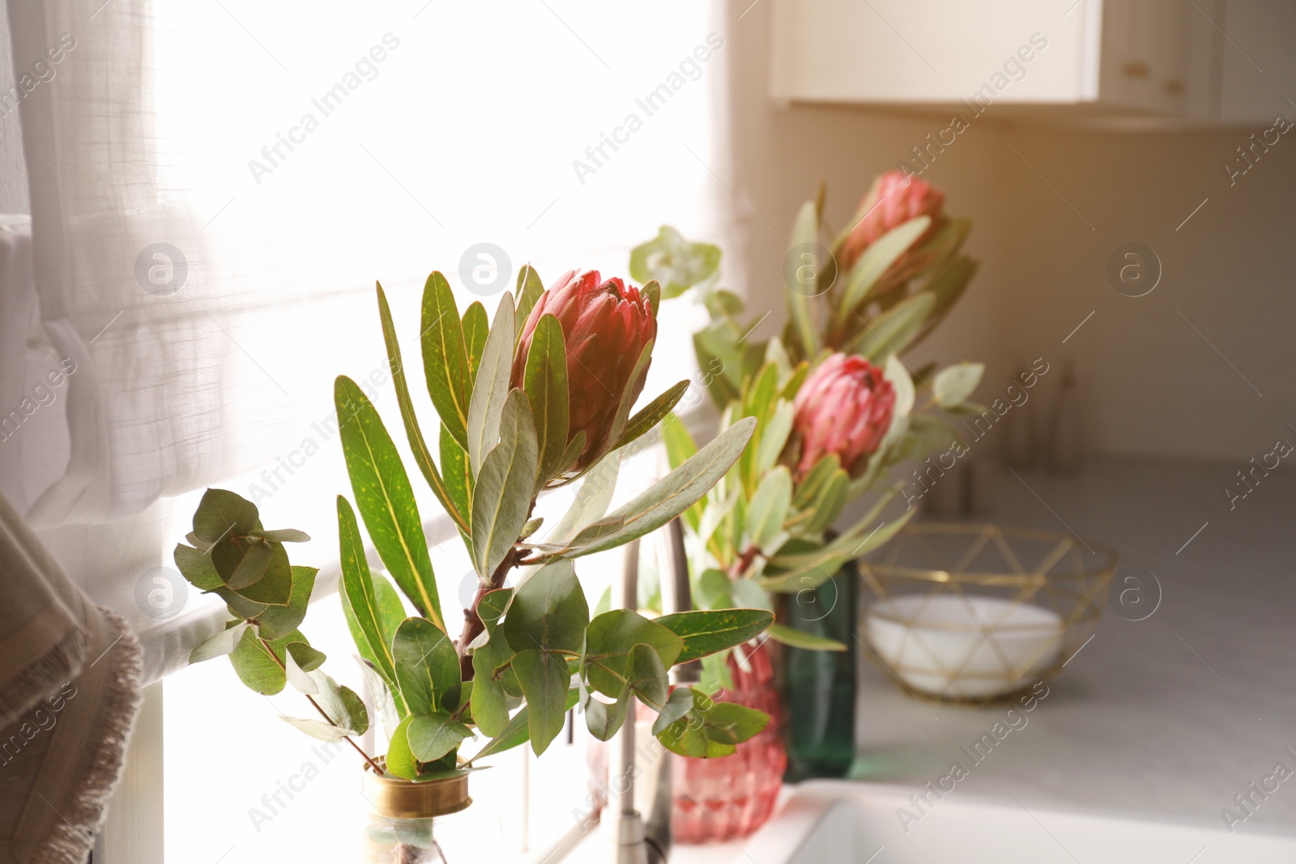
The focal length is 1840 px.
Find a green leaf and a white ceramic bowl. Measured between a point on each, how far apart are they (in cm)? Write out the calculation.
Green leaf: at (386, 498), depth ≈ 108.5 cm
White ceramic bowl: at (963, 643), depth ≈ 187.9 cm
Offset across the image ≈ 50.8 cm
Depth offset = 187.9 − 108.5 = 79.4 cm
Straight-line distance = √(offset across the image² + depth offset²) = √(50.8² + 79.4²) = 94.3 cm
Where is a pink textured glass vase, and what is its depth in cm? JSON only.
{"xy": [734, 775], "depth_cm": 153.0}
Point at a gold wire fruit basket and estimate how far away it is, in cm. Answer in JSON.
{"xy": [982, 608], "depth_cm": 204.0}
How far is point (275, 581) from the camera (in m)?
1.000
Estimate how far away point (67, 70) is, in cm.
105.9
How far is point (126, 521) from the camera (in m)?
1.109
